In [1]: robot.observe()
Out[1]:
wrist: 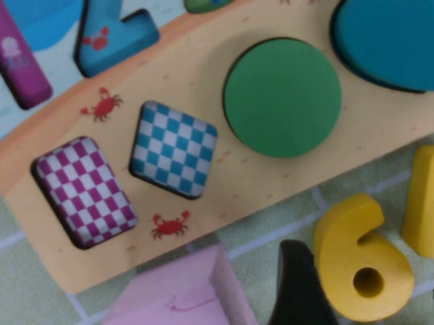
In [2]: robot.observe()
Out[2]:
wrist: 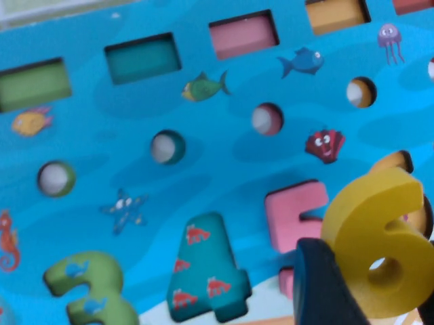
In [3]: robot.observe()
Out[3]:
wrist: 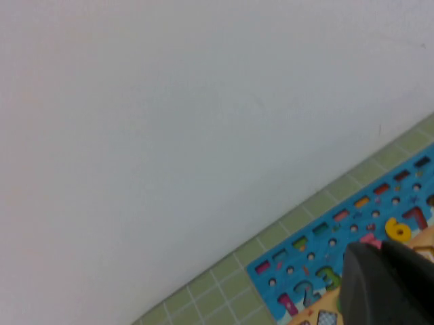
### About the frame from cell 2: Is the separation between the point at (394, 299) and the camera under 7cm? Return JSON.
{"result": false}

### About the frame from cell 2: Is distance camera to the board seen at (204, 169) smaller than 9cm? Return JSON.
{"result": false}

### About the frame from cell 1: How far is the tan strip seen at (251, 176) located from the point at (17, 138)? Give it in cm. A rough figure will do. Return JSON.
{"result_cm": 8}

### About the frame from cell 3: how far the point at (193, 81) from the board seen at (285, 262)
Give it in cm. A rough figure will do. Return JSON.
{"result_cm": 32}

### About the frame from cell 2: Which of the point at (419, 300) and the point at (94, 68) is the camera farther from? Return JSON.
{"result": "point at (94, 68)"}

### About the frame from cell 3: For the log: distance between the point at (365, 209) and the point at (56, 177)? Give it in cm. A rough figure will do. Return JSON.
{"result_cm": 46}

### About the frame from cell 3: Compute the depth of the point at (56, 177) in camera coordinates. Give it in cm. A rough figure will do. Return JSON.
{"result_cm": 51}

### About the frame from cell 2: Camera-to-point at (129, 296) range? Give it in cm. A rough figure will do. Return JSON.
{"result_cm": 14}

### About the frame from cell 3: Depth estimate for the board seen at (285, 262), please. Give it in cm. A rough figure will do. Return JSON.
{"result_cm": 65}

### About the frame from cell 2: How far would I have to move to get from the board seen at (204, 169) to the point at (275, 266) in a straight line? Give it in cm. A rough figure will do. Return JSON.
{"result_cm": 4}

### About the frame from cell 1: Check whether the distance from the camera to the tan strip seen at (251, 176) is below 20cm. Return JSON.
{"result": true}

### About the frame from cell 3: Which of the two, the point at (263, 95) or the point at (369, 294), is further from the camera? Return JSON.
{"result": "point at (263, 95)"}

